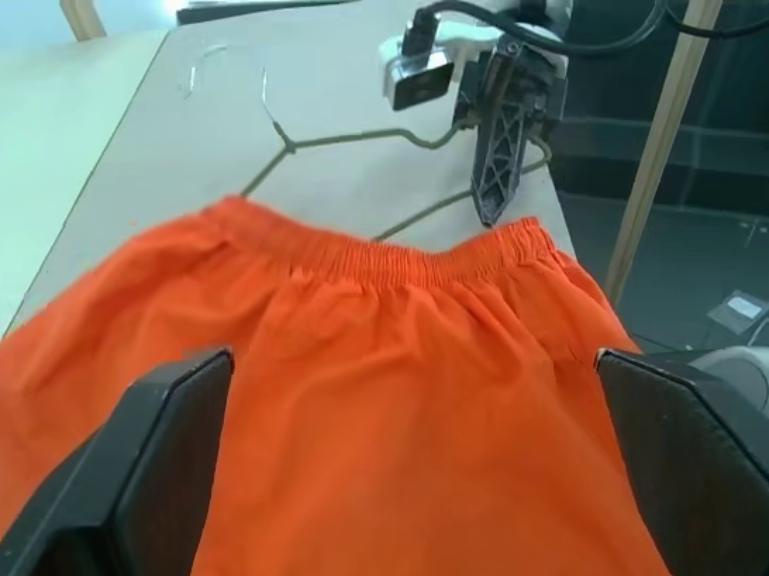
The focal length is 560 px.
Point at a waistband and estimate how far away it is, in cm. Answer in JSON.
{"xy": [247, 224], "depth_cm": 36.1}
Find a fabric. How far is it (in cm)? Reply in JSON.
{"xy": [423, 485], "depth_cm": 25.1}
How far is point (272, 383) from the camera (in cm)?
29.1
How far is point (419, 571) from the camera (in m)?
0.227
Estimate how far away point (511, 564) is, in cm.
22.4
